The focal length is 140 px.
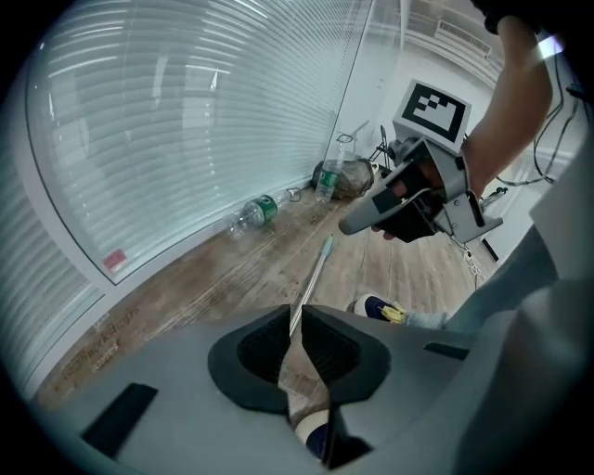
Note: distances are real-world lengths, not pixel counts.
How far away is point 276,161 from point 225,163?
22.9 cm

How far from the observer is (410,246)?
585 millimetres

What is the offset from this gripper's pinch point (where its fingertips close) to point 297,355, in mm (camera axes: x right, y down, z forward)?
(-10, 174, 113)

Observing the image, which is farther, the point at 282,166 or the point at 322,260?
the point at 282,166

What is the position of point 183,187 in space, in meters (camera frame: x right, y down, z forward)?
(-0.267, -0.117, 0.260)

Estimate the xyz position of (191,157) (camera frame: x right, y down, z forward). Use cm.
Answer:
(-23.6, -17.9, 23.9)

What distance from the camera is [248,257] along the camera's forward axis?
1.197 ft

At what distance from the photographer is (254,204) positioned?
404 mm

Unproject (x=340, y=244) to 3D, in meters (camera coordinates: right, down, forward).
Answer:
(0.148, 0.023, 0.485)

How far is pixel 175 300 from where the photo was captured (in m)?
0.23

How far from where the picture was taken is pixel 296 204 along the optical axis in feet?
2.06

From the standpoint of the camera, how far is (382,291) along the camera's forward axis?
1.208 ft

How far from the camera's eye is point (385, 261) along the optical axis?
46.9 cm

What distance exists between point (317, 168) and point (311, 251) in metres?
0.56

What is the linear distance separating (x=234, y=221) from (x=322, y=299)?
0.31m

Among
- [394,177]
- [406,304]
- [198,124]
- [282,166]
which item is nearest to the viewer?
[394,177]

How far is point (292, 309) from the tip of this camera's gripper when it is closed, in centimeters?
21.0

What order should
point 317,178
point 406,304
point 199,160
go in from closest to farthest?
point 199,160, point 406,304, point 317,178

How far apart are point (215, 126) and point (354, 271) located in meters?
0.53

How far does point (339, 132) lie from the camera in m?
0.79

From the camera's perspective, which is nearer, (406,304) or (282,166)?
(406,304)

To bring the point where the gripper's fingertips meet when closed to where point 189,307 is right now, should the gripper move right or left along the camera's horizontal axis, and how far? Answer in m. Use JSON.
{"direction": "left", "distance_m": 0.235}

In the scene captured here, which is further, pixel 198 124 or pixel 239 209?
pixel 239 209

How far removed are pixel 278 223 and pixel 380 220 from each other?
15.76 inches

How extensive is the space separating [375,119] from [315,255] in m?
2.85

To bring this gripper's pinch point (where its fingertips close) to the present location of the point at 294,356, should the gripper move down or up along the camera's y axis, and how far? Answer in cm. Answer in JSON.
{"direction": "down", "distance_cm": 17.5}

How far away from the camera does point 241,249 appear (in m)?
0.38
